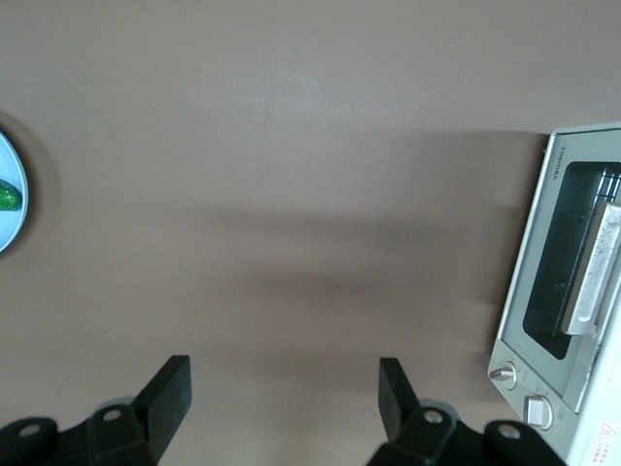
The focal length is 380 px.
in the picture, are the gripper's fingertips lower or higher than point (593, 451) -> Higher.
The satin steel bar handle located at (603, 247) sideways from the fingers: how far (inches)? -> Right by 11.1 in.
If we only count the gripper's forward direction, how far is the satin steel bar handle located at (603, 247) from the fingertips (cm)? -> 20.2 cm.
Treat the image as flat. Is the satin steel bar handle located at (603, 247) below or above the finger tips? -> Above.
